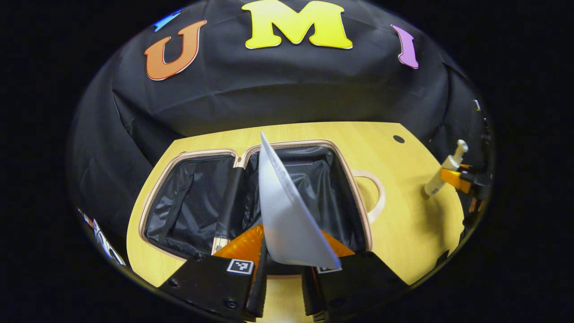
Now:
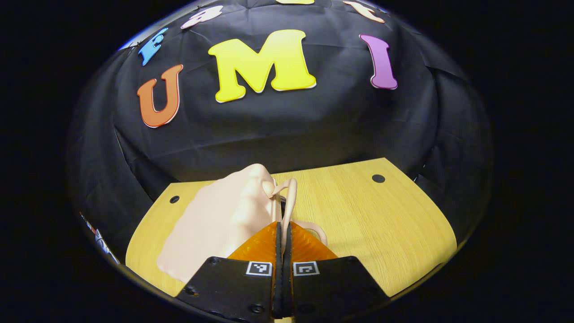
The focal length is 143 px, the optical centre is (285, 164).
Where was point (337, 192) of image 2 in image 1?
[365, 146]
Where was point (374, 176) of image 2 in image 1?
[394, 137]
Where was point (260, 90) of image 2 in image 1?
[297, 42]
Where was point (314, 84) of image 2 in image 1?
[350, 47]
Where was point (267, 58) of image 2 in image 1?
[307, 18]
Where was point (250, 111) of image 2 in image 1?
[284, 57]
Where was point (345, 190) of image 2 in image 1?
[372, 145]
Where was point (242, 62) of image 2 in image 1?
[280, 17]
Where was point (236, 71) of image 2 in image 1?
[272, 23]
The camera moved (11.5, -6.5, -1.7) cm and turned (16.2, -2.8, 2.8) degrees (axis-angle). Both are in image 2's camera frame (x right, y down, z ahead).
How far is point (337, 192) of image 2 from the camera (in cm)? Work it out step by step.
Same point in image 1: (365, 146)
Lens distortion: too large to triangulate
Depth: about 42.0 cm
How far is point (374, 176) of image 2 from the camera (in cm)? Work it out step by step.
Same point in image 1: (394, 137)
Lens distortion: too large to triangulate
Depth: about 45.0 cm
